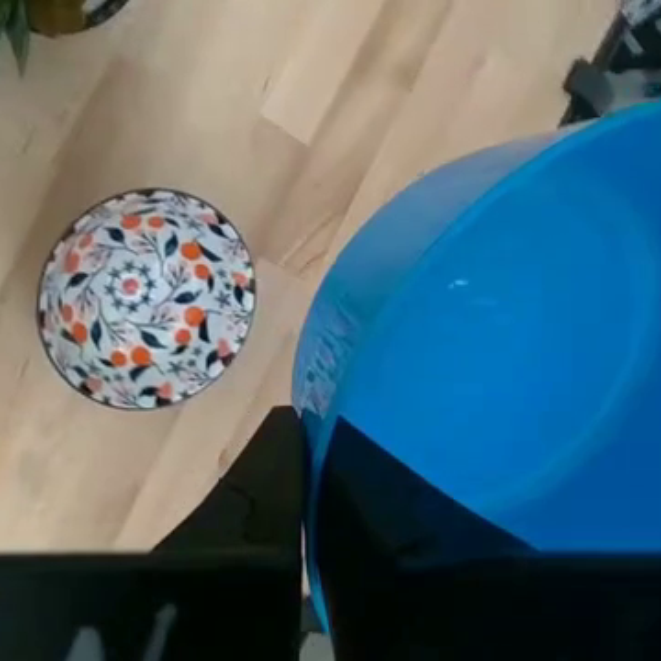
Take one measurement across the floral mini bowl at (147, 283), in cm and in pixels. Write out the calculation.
Actual size: about 11.8 cm
Edge pixels: (39, 299), (254, 299)
Size in pixels = 254 - 39 = 215 px
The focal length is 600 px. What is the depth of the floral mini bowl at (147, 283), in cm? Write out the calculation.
Depth = focal length * actual size / size in pixels = 600 * 11.8 / 215 = 32.9 cm
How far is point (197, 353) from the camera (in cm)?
36.0
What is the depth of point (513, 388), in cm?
14.8
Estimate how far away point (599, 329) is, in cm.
14.7
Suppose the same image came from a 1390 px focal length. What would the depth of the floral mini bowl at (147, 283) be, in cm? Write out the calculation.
Depth = focal length * actual size / size in pixels = 1390 * 11.8 / 215 = 76.3 cm
